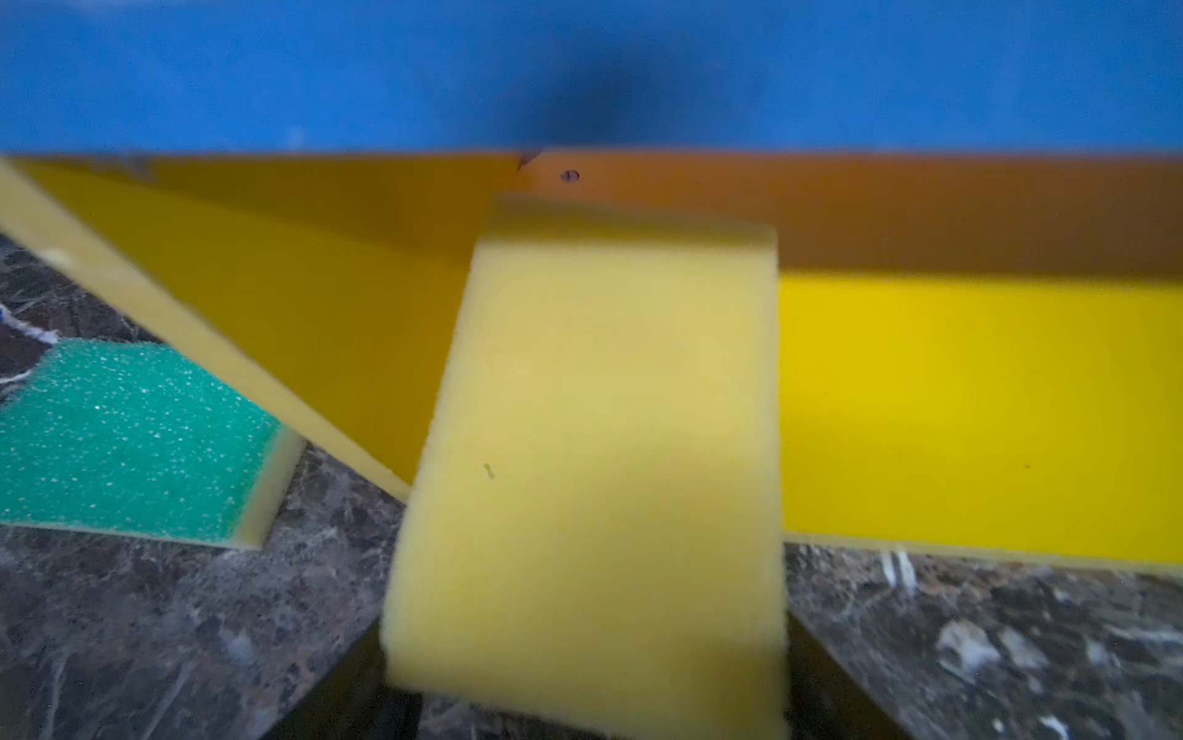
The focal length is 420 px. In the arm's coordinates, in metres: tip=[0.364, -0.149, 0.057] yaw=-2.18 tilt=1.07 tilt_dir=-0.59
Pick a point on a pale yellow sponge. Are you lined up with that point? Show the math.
Pale yellow sponge: at (596, 449)
Where the gripper would land if lowered vertically: (576, 597)
Offset right in the image: about 0.004 m
Offset up in the image: about 0.020 m
Image right, in the arm's axes = (cos(yaw), sin(yaw)) = (cos(-2.18), sin(-2.18)) = (-0.572, -0.820)
Image up, in the arm's axes = (-sin(yaw), cos(yaw)) = (0.820, -0.572)
Move = offset right * image right + offset up * image up = 0.004 * (-0.572, -0.820) + 0.020 * (0.820, -0.572) = (0.014, -0.015) m
Goal = tip + move = (0.364, -0.149) + (0.014, -0.015) = (0.378, -0.164) m
Length of the move = sqrt(0.014^2 + (-0.015)^2) = 0.021 m
Lined up (within 0.02 m)? 0.021 >= 0.02, so no
